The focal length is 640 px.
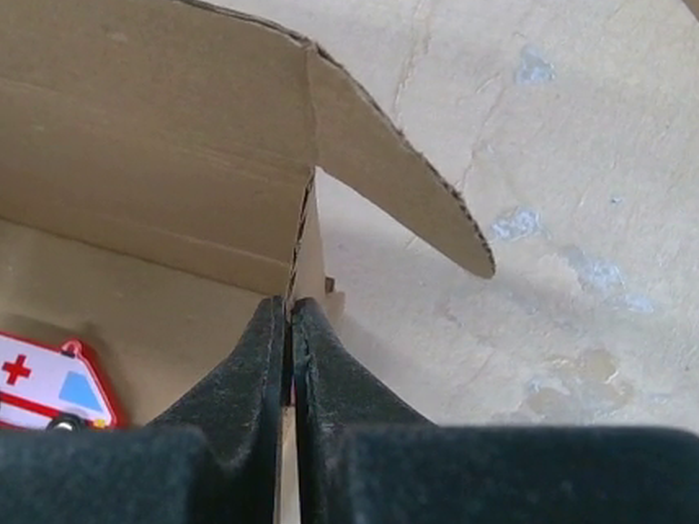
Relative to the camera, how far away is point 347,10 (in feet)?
0.948

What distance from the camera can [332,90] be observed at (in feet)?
0.341

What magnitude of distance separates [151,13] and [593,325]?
0.216 meters

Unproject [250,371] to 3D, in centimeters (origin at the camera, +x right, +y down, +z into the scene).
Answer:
(-1.6, 1.7, 10.0)

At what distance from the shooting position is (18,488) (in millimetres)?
32

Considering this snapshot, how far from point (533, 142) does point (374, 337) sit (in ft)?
0.345

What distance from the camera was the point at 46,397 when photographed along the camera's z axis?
240 millimetres

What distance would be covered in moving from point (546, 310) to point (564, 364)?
2.2cm

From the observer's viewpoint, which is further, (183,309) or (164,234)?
(183,309)

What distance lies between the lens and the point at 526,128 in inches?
10.89

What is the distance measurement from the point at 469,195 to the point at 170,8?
0.193 meters

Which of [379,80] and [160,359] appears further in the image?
[379,80]

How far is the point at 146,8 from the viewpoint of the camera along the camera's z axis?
0.318ft

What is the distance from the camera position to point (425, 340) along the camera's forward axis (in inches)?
10.28

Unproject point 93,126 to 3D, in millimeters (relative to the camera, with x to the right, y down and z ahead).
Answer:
(-60, -32, 146)

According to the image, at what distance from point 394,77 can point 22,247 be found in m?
0.181

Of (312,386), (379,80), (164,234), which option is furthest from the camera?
(379,80)

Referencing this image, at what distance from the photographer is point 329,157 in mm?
130

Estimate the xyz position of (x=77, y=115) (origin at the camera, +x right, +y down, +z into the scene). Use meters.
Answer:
(-0.063, -0.034, 0.142)

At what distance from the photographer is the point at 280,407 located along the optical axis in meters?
0.090

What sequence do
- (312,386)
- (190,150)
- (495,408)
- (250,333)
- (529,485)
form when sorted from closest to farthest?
(529,485)
(312,386)
(250,333)
(190,150)
(495,408)

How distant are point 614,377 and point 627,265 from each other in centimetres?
4.5

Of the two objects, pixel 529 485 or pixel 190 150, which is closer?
pixel 529 485
